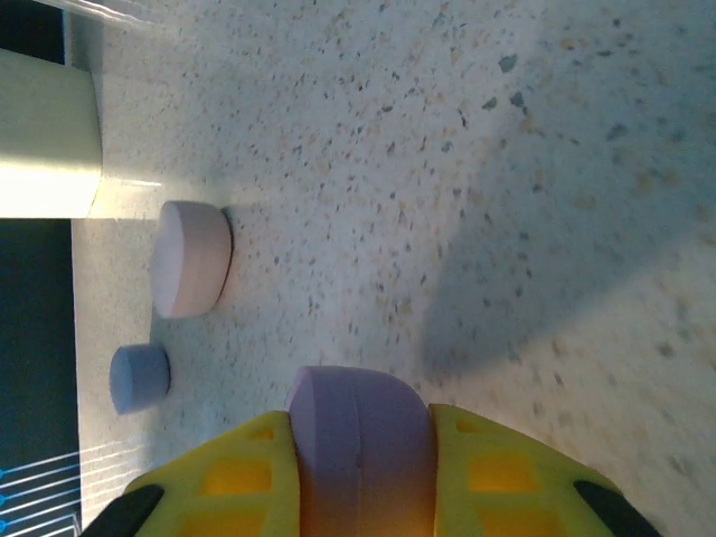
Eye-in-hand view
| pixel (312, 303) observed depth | 15.7 centimetres |
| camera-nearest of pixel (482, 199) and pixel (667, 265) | Pixel (667, 265) |
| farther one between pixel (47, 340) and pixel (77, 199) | Pixel (47, 340) |
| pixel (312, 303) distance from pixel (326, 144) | 5.5 centimetres |
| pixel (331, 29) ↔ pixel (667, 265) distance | 12.0 centimetres |
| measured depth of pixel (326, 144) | 14.7 centimetres |
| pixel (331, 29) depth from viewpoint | 14.2 centimetres |
